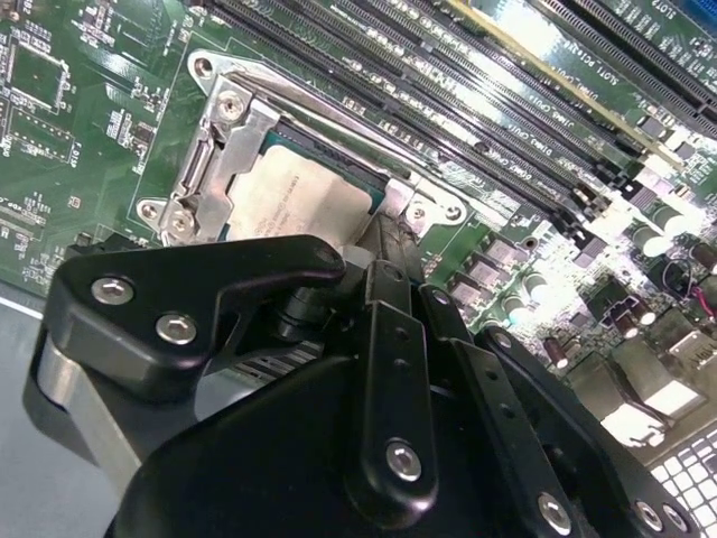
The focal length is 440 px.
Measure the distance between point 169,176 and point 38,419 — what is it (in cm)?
9.8

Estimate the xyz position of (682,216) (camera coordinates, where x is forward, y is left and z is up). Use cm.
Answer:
(14.9, -11.1, 1.7)

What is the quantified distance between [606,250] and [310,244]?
0.390 feet

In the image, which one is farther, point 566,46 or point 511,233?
point 511,233

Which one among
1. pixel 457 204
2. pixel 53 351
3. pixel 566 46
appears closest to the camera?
pixel 53 351

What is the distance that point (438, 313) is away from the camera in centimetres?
11.6

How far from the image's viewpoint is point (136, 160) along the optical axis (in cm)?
15.3

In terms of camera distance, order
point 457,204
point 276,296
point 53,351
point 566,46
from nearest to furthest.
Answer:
point 53,351 → point 276,296 → point 566,46 → point 457,204

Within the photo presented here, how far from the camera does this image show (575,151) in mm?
144

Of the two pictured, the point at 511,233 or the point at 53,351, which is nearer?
the point at 53,351

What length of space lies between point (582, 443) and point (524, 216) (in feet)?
0.288

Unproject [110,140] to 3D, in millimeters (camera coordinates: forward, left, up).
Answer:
(149, 84, 43)

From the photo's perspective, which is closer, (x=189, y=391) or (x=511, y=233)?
(x=189, y=391)

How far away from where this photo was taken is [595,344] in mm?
189

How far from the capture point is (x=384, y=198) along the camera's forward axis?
15.1 cm

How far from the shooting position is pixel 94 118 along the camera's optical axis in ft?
0.478

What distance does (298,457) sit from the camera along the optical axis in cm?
6.4

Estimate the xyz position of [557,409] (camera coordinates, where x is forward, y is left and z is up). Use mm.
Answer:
(99, -45, -32)

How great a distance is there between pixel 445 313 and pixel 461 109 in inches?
2.61

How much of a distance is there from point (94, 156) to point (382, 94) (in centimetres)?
10.1

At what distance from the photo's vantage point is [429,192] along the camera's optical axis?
0.153m

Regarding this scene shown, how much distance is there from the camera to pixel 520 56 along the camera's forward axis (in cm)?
13.1
